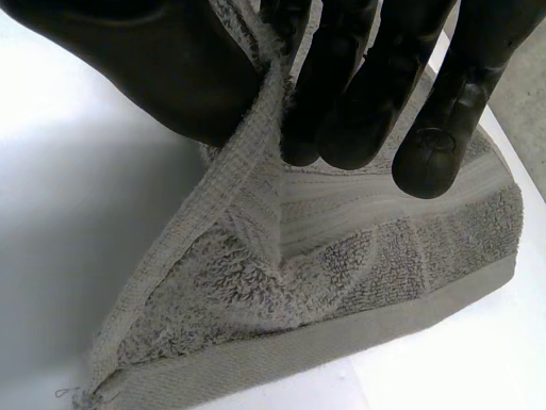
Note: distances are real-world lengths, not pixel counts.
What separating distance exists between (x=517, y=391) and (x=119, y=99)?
0.313m

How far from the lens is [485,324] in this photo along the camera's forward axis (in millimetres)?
299

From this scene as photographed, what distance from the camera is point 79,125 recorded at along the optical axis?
0.544 ft

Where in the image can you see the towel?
[308,287]

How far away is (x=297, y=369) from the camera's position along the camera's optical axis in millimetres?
174

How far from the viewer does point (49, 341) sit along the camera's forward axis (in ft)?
0.420

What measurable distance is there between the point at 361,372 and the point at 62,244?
0.470 feet

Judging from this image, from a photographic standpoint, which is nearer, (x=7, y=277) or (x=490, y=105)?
(x=7, y=277)

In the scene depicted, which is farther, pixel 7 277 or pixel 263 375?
pixel 263 375

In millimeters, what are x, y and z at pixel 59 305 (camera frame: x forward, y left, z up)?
(134, 67, -31)

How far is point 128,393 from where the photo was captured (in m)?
0.129

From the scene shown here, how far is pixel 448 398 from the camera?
234 mm

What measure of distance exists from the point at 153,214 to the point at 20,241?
0.047 m

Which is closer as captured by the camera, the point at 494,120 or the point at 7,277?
the point at 7,277

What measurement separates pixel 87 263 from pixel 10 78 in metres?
0.076

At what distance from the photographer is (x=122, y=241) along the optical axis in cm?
15.6

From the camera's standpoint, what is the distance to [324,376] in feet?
0.606

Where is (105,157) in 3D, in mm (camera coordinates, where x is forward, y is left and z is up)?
(166, 65, 19)
